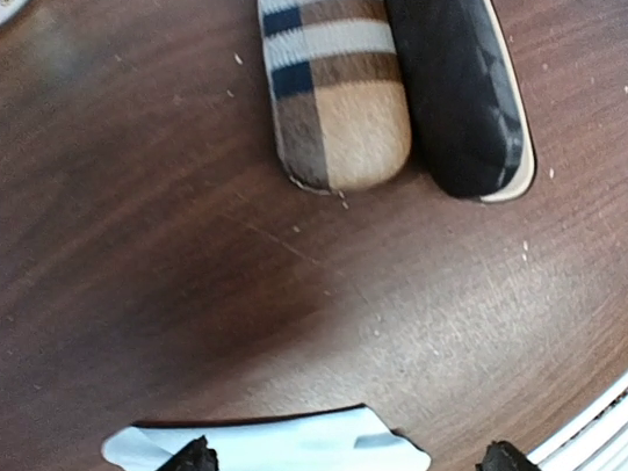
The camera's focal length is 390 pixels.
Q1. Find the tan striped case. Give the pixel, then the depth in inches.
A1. (336, 78), 6.1 in

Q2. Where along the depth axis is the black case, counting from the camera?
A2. approx. 5.2 in

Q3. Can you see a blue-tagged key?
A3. nope

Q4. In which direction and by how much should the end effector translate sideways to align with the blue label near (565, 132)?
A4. no blue label in this image

